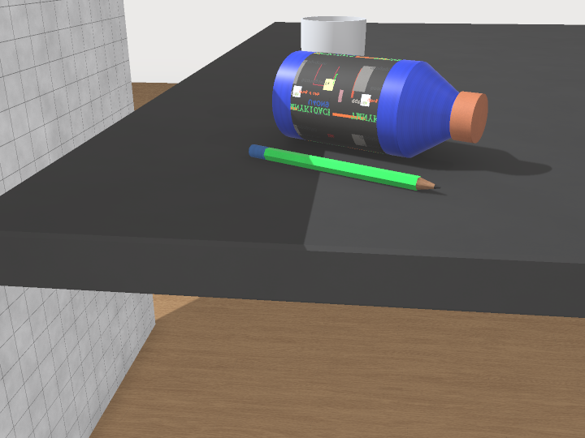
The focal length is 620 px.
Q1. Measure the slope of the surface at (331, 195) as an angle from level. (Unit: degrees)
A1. 0 deg

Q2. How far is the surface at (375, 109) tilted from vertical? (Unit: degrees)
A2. 8 deg

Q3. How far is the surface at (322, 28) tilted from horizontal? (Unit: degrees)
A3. 90 deg

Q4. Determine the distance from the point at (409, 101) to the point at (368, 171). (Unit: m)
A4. 0.052 meters

